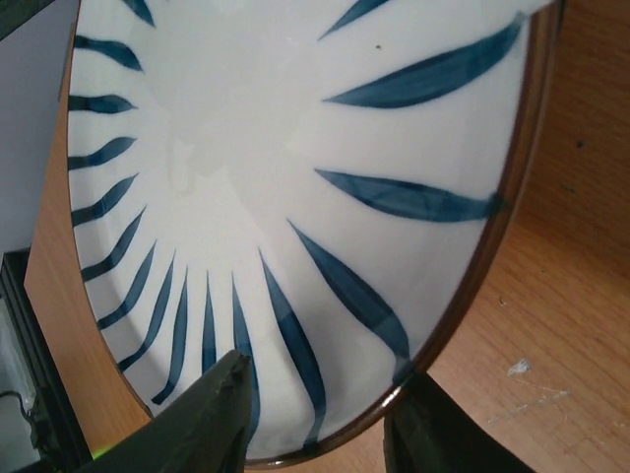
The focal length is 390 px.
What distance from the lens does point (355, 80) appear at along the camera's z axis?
11.0 cm

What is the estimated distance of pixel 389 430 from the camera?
0.088m

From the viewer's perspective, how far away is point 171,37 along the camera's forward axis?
151mm

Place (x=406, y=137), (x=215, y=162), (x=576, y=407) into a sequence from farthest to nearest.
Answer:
(x=215, y=162), (x=576, y=407), (x=406, y=137)

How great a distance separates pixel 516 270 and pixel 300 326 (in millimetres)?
74

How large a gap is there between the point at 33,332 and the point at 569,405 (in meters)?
0.538

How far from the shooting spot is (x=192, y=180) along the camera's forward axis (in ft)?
0.502

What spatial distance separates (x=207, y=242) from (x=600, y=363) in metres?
0.135

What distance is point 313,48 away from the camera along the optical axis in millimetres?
121

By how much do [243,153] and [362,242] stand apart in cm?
6.1

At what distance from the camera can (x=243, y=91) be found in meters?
0.139

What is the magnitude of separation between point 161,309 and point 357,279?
0.089m

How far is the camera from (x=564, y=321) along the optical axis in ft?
0.391

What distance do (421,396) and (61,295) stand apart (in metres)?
0.430

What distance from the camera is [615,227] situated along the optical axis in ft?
0.362

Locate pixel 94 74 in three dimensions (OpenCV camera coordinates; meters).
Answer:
(-0.097, -0.071, 0.169)

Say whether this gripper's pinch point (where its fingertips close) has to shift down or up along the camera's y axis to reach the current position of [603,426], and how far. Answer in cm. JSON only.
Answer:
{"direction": "down", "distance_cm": 2.5}

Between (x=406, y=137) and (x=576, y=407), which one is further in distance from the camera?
(x=576, y=407)

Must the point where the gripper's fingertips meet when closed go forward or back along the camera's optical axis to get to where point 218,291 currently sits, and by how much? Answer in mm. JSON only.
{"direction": "forward", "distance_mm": 44}

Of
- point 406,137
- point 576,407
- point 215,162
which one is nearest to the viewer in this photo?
point 406,137

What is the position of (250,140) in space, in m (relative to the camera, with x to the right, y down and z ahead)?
(-0.023, -0.034, 0.138)

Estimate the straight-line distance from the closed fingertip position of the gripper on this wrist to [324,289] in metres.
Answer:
0.023

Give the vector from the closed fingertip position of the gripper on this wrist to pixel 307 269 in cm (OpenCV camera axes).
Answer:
(-0.4, -2.2, 2.2)

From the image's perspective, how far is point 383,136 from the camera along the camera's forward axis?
103 millimetres

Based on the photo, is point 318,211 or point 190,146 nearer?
point 318,211

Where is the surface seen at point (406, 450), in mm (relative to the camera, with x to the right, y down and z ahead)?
(19, 45, 80)

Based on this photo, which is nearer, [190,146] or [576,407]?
[576,407]
